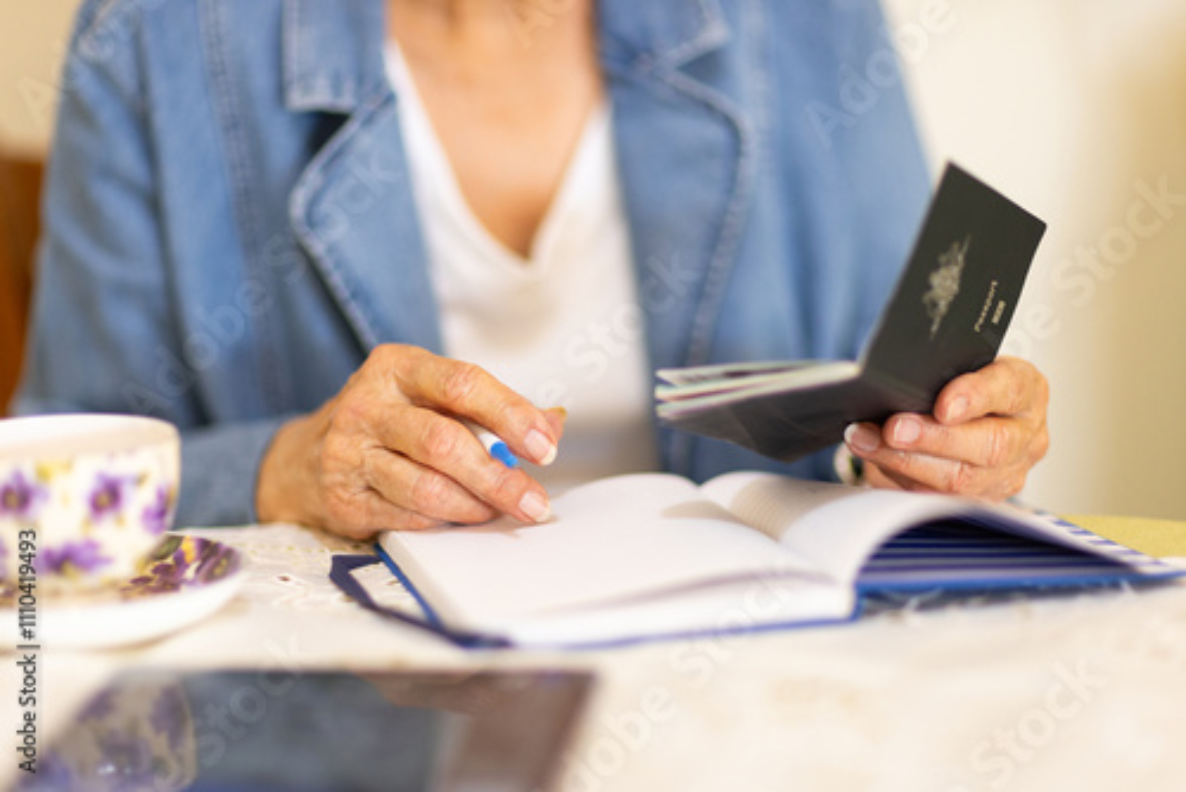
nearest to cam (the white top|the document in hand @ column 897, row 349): The document in hand.
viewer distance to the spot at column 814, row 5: 97.5 cm.
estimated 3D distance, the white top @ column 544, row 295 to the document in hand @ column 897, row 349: 37.5 cm.
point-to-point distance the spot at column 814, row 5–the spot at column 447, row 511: 46.7 cm.
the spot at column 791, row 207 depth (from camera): 96.1 cm.
